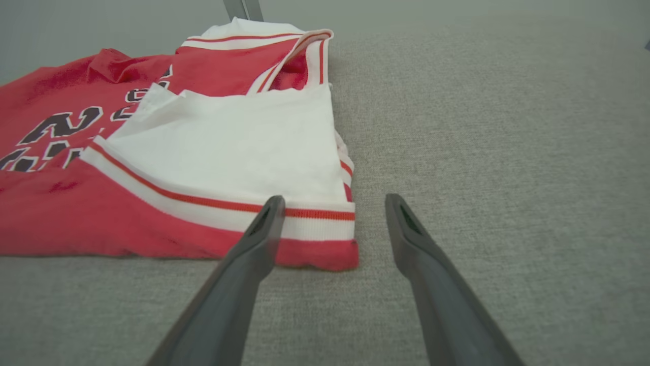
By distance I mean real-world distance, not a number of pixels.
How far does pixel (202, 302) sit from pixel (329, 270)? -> Approx. 2.3 inches.
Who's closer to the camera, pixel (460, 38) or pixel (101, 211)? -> Pixel (101, 211).
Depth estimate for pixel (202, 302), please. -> Approx. 2.4 inches.
